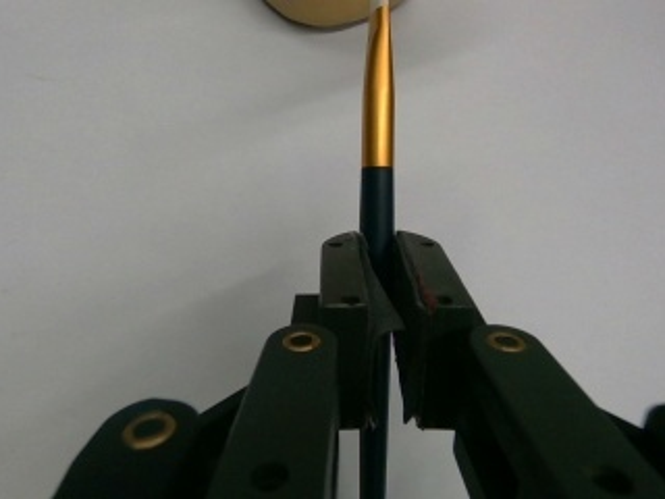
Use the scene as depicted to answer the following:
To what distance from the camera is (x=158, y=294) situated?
0.139 metres

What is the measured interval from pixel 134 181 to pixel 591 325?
0.548ft

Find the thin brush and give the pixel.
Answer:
(377,125)

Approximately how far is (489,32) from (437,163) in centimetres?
9.1

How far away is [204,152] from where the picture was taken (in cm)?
16.4

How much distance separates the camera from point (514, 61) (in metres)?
0.214

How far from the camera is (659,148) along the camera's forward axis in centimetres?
20.4

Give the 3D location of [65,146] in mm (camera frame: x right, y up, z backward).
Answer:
(-93, 36, -156)

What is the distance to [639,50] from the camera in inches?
9.18

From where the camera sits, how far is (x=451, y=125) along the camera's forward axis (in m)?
0.190

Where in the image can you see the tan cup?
(325, 9)

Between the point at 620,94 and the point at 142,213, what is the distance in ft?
0.725

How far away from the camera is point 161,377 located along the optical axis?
12.8 cm

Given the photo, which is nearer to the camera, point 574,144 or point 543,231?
point 543,231

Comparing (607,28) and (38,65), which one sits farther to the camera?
(607,28)

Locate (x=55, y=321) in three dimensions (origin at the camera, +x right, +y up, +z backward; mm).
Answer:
(-81, -21, -130)

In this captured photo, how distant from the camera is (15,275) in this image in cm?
13.4

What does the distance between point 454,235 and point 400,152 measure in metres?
0.040

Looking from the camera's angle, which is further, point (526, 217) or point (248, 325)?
point (526, 217)
